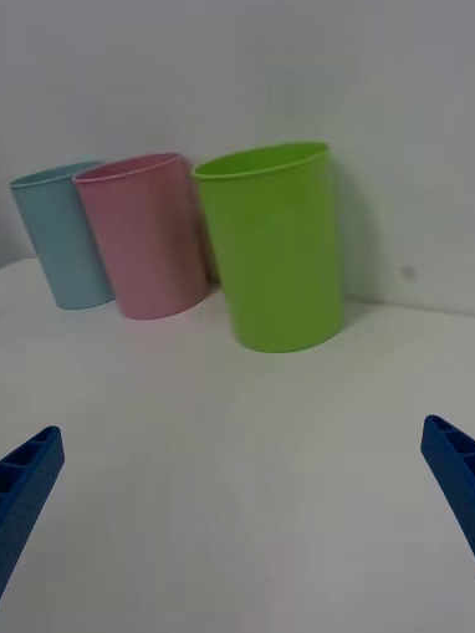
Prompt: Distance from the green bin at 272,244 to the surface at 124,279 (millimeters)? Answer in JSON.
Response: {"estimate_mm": 280}

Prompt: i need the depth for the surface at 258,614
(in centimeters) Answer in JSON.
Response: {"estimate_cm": 33.1}

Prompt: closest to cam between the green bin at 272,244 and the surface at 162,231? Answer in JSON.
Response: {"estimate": "green bin at 272,244"}

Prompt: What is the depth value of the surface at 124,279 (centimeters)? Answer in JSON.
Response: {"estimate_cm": 70.7}

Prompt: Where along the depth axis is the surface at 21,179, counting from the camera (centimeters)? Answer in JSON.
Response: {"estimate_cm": 80.9}

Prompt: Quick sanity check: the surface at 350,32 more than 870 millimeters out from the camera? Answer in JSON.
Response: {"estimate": false}

